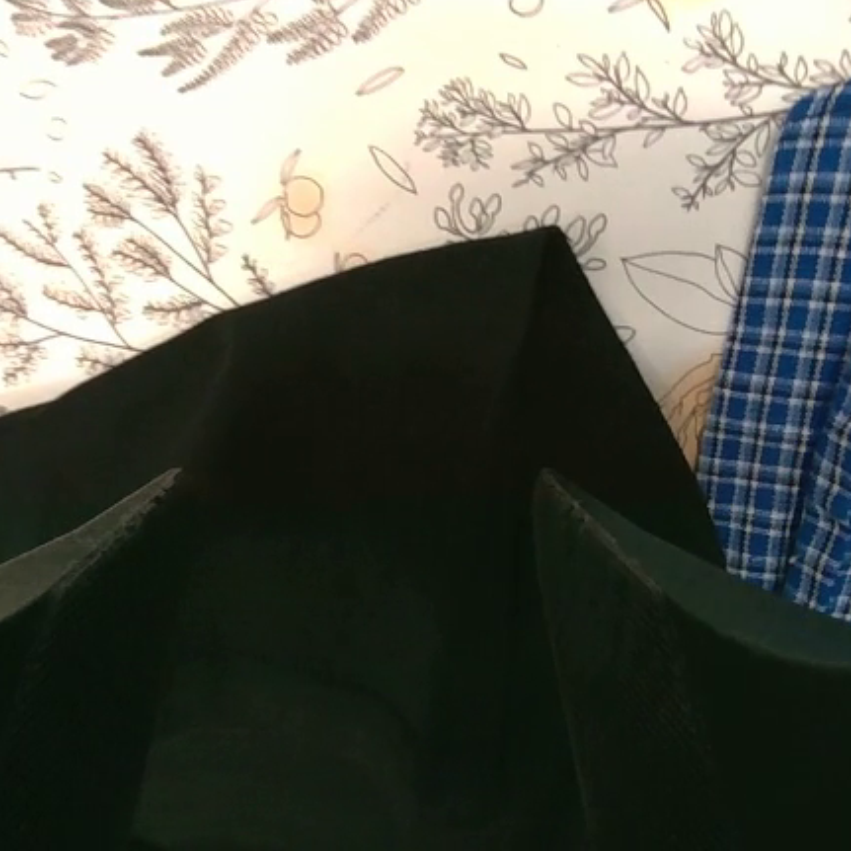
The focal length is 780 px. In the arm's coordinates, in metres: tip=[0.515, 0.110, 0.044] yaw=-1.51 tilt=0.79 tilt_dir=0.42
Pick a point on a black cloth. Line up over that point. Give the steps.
Black cloth: pixel (364, 421)
Where the gripper would land: (397, 459)
Error right in the image: about -0.007 m
Error up in the image: about 0.008 m
Image right, in the arm's axes = (cos(yaw), sin(yaw)) = (cos(-1.51), sin(-1.51)) = (0.061, -0.998)
Image up, in the arm's axes = (-sin(yaw), cos(yaw)) = (0.998, 0.061)
Move = error right * image right + error up * image up = -0.007 * (0.061, -0.998) + 0.008 * (0.998, 0.061) = (0.008, 0.007) m
Target = tip + move = (0.515, 0.110) + (0.008, 0.007) = (0.523, 0.117) m
Distance to move = sqrt(0.008^2 + 0.007^2) = 0.011 m
Lined up to begin with (within 0.02 m)? 0.011 < 0.02, so yes
